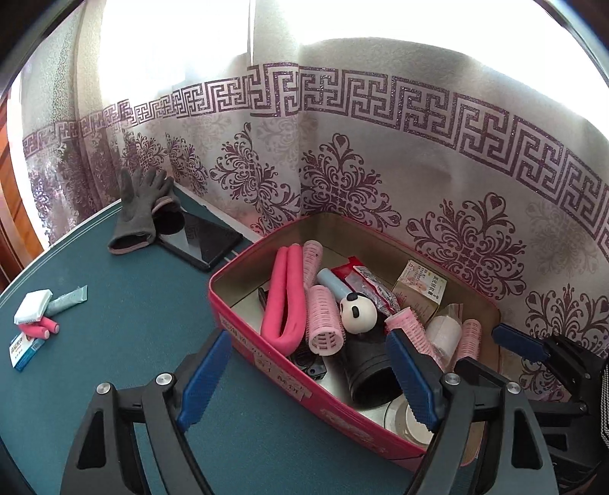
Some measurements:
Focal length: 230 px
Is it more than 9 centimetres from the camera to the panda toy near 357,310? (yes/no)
yes

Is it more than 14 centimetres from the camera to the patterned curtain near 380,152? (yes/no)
yes

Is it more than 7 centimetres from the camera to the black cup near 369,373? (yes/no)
yes

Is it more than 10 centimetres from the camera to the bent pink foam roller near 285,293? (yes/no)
yes

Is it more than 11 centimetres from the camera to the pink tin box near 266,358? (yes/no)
yes

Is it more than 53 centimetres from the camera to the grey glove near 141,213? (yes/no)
no

